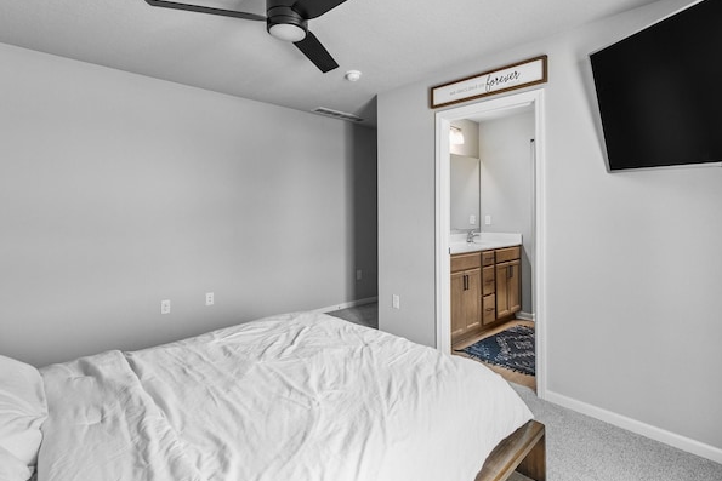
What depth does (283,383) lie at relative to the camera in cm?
147

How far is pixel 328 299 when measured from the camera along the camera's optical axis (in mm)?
4670

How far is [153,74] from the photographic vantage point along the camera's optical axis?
3.15 meters

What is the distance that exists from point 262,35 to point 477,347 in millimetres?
3174

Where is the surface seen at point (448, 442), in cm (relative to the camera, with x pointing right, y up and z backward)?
(29, -68, -126)

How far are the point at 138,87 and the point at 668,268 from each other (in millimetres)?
4070

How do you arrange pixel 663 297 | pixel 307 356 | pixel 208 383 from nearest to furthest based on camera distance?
pixel 208 383 < pixel 307 356 < pixel 663 297

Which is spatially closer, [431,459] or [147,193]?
[431,459]

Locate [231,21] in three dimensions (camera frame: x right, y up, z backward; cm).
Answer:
(-81, 138, -229)

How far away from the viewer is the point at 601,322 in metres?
2.35

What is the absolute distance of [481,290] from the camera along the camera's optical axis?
3.86 metres

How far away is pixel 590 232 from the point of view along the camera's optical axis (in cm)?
237

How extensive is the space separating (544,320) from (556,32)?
1940mm

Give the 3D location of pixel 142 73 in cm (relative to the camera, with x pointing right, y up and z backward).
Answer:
(-186, 143, -312)

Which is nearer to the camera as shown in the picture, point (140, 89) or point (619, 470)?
point (619, 470)

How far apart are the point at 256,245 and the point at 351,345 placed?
239 centimetres

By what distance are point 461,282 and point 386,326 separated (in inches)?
33.6

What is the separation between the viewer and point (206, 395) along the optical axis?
54.5 inches

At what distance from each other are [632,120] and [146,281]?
12.3ft

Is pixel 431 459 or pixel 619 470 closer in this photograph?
pixel 431 459

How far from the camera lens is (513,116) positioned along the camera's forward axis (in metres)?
4.57

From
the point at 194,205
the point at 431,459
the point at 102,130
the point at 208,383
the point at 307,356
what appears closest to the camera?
the point at 431,459

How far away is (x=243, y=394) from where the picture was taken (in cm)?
139
